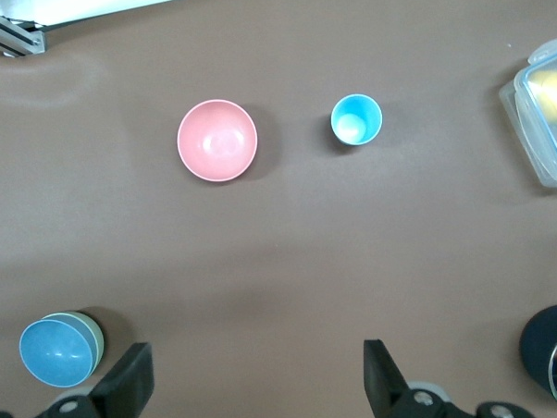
The estimated distance from the spot at pixel 488,174 to the green bowl at pixel 98,344 is 0.753 metres.
The range from the camera to the green bowl at pixel 98,344 is 0.647 metres.
The camera sees the spot at pixel 268,403 at a depth of 0.662 metres.
From where the picture was taken, the spot at pixel 264,391 is about 0.662 metres away.
The depth of the spot at pixel 345,385 is 0.645 metres.
The distance separating the spot at pixel 30,363 and the spot at pixel 268,403 is roughly 0.436 metres.
Going straight from the spot at pixel 472,13 to the spot at pixel 164,142 covers 0.578 metres.
Along the camera's viewing axis, the spot at pixel 488,174 is 0.605 metres out.
